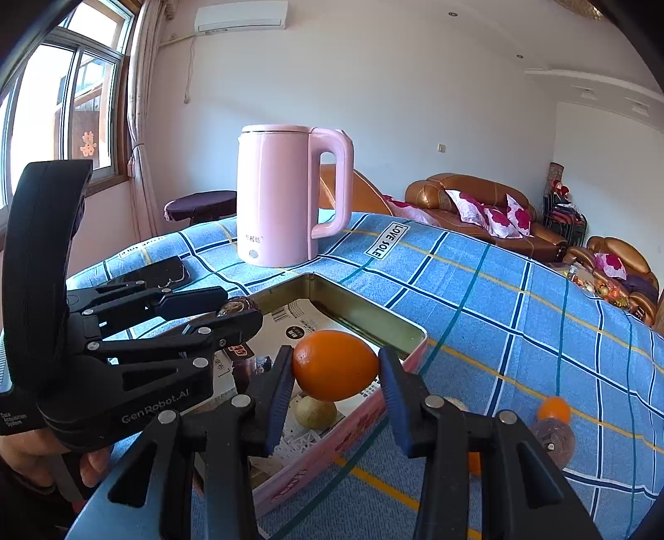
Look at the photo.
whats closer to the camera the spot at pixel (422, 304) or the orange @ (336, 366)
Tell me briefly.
Looks like the orange @ (336, 366).
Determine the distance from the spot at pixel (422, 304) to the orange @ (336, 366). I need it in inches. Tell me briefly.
Roughly 9.1 in in a straight line.
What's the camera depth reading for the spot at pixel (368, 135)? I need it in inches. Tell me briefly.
Roughly 80.7 in.
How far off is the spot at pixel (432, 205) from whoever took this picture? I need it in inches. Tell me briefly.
Its depth is about 83.7 in.
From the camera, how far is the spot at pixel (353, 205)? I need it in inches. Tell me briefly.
Looks like 43.3 in.
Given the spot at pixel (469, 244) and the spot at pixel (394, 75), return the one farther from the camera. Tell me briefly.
The spot at pixel (394, 75) lies farther out.
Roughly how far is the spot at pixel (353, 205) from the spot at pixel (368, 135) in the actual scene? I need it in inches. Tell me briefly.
Around 56.0 in, point to point.
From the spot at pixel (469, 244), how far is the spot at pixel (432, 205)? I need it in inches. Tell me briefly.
78.5 in or so.
